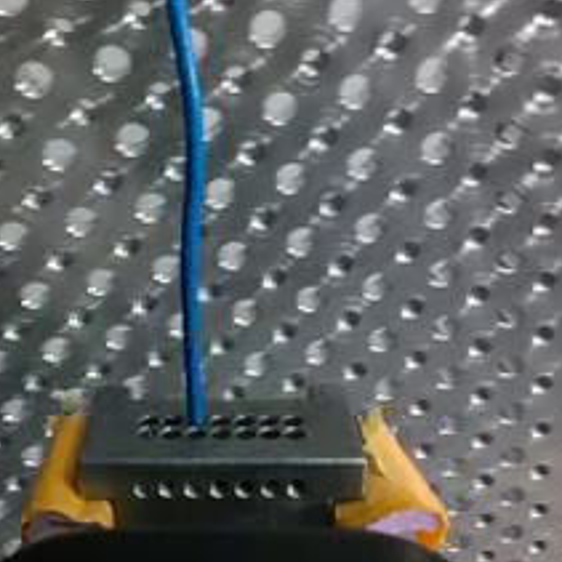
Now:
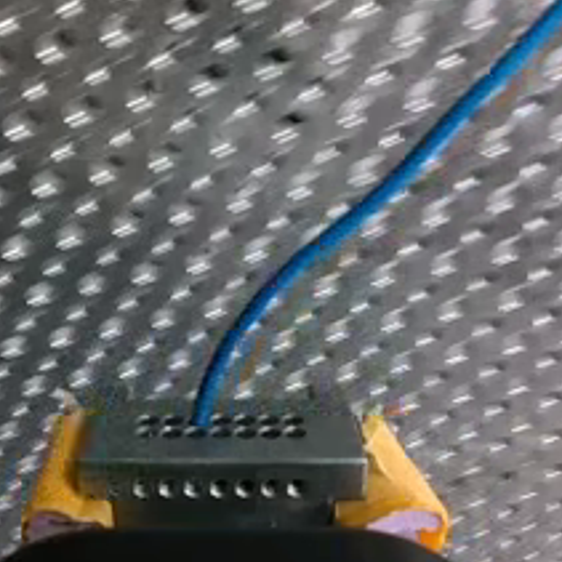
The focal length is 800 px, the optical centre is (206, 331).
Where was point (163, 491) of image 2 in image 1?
moved
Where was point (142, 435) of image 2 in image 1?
on the gripper
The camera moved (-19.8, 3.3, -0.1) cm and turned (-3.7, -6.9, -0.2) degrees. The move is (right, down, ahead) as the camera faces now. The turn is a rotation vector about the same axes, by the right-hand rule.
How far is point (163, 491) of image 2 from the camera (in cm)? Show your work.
In image 1: it moved, so can't triangulate
Depth ≈ 11.6 cm
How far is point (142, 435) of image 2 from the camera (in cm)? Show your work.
In image 1: it moves with the camera, so can't triangulate
Depth ≈ 12.0 cm
